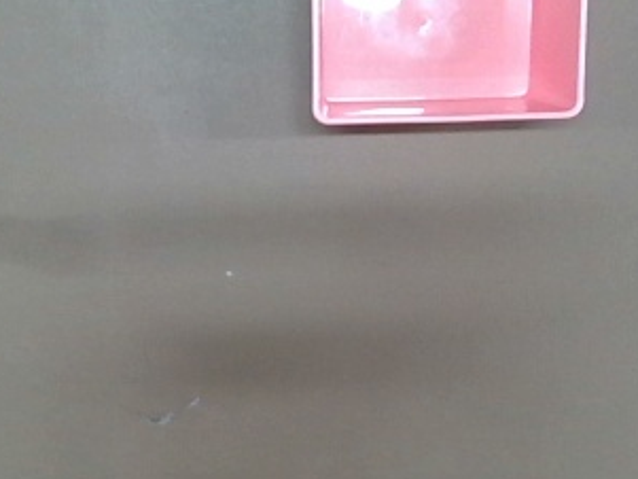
Depth to the spot at column 77, row 391, please. About 21.2 inches.
How far off is the spot at column 253, row 196 from whoever took this picture? About 20.6 inches.
Depth of the spot at column 51, row 350 from the viewer? About 21.0 inches.
From where this photo was taken, how far away is the spot at column 58, row 393? About 21.2 inches.
I need to know if the spot at column 554, row 414 is closer than 10 inches to the camera. No.
How far would I have to move to get from the spot at column 51, row 350 to the spot at column 77, row 391 in a straight line? About 1.3 inches.
Need depth of the spot at column 193, row 475 from the camera. About 21.9 inches.
